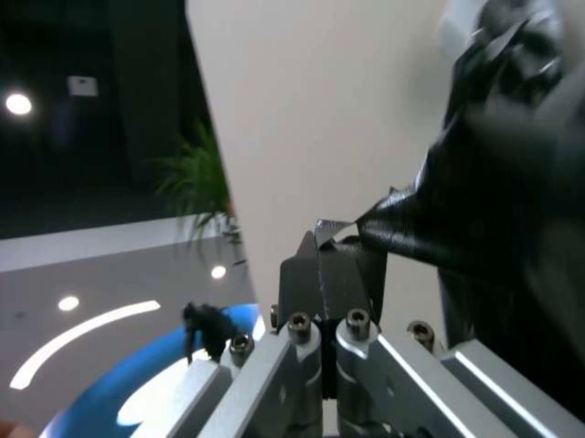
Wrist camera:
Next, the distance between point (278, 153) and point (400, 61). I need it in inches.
~10.3 inches.

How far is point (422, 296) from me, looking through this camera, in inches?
~9.5 inches.

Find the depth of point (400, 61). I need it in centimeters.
~24.0 centimeters.

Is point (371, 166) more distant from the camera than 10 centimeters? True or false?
True.

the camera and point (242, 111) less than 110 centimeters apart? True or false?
True.

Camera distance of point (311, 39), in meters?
~0.357 meters.

